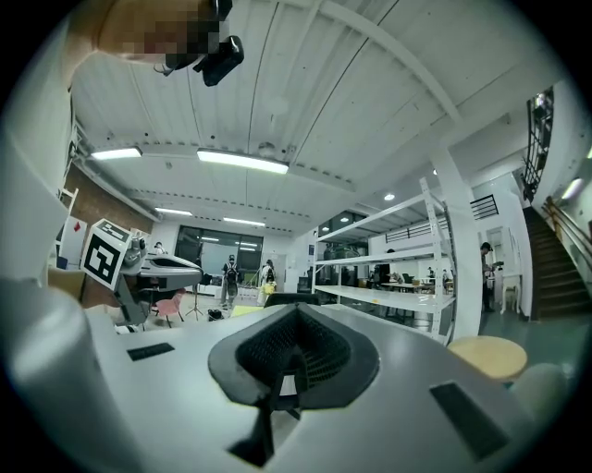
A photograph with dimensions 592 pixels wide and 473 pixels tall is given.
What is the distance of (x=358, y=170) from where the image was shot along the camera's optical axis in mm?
2134

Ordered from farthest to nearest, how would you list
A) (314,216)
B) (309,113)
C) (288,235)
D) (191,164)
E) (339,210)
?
(288,235), (314,216), (339,210), (191,164), (309,113)

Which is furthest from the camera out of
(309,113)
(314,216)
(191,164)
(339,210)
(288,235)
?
(288,235)

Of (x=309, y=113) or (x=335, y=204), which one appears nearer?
(x=309, y=113)

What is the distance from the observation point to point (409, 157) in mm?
1475

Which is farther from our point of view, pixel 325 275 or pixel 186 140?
pixel 325 275

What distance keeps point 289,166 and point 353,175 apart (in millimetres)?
1127

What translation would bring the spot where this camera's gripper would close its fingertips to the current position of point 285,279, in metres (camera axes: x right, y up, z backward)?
(-0.422, -1.577, -5.136)

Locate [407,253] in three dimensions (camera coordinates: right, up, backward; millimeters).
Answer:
(916, -137, -980)

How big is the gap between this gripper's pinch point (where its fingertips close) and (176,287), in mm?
203

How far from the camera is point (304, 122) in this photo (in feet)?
4.578

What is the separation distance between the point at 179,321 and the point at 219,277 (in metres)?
3.001

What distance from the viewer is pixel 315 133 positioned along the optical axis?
154.3 centimetres

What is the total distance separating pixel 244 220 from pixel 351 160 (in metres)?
3.229

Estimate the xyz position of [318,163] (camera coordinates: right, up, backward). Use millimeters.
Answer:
(353, 1184, -2074)

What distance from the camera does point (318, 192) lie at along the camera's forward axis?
2.927 meters

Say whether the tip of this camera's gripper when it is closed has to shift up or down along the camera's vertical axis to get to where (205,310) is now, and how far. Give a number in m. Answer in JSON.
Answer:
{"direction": "down", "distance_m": 1.856}

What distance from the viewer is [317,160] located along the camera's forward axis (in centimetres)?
202.3

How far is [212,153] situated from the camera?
1.425 metres

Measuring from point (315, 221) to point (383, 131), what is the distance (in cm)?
301.8

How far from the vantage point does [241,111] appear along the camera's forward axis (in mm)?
1236

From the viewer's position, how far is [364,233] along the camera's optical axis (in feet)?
6.488

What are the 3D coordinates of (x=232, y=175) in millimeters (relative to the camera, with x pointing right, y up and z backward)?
(-1246, 1194, -2474)

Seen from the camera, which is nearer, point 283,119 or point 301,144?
point 283,119

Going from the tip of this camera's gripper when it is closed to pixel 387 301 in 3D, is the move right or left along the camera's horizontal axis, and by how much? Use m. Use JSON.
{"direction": "right", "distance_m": 0.835}

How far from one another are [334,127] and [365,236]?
165.9 centimetres

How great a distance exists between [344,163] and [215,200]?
10.955 ft
